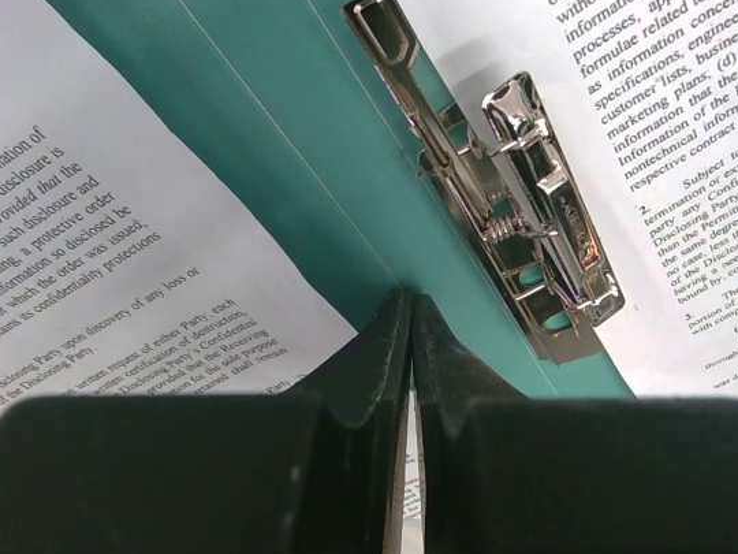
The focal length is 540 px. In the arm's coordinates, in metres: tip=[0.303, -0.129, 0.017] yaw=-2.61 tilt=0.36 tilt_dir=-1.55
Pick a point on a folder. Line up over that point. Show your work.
Folder: at (261, 111)
Going straight down, the gripper lands at: (403, 275)
Gap right in the image: about -0.034 m
Gap up in the image: about 0.053 m
Image right, in the arm's axes = (cos(yaw), sin(yaw)) = (cos(-2.61), sin(-2.61)) = (-0.862, -0.507)
Image up, in the arm's axes = (-sin(yaw), cos(yaw)) = (0.507, -0.862)
Move = gap right * image right + gap up * image up = -0.034 * (-0.862, -0.507) + 0.053 * (0.507, -0.862) = (0.056, -0.028) m
Target = tip + move = (0.303, -0.129) + (0.056, -0.028) = (0.359, -0.157) m
Distance to move = sqrt(0.056^2 + (-0.028)^2) = 0.063 m
Lined up already (within 0.02 m)? 0.063 >= 0.02, so no
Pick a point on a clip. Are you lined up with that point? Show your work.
Clip: at (522, 220)
Going straight down, the gripper lands at: (403, 275)
Gap right in the image: about 0.032 m
Gap up in the image: about 0.021 m
Image right, in the arm's axes = (cos(yaw), sin(yaw)) = (cos(-2.61), sin(-2.61)) = (-0.862, -0.507)
Image up, in the arm's axes = (-sin(yaw), cos(yaw)) = (0.507, -0.862)
Move = gap right * image right + gap up * image up = 0.032 * (-0.862, -0.507) + 0.021 * (0.507, -0.862) = (-0.017, -0.034) m
Target = tip + move = (0.303, -0.129) + (-0.017, -0.034) = (0.286, -0.163) m
Distance to move = sqrt((-0.017)^2 + (-0.034)^2) = 0.038 m
Lined up (within 0.02 m)? 0.038 >= 0.02, so no
